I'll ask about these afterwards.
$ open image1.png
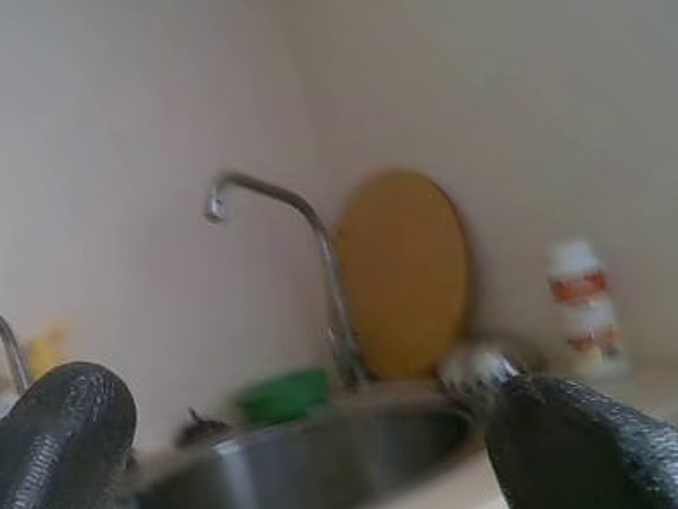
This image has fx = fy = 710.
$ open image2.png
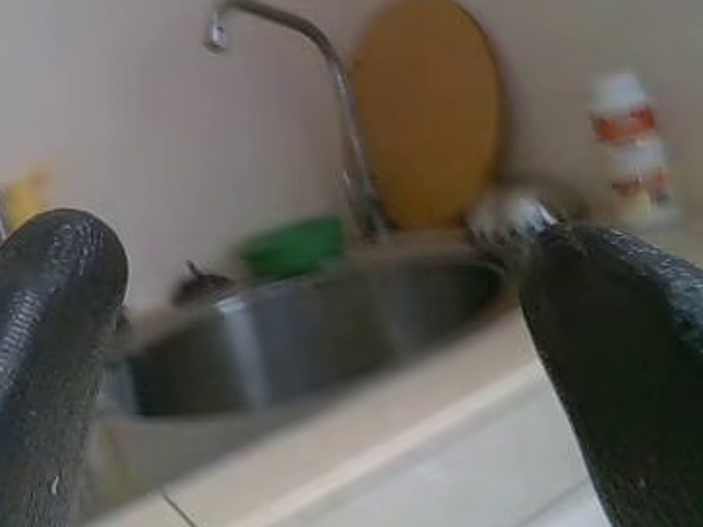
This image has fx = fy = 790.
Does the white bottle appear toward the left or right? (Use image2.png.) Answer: Right
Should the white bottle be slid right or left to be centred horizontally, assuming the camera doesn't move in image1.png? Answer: Left
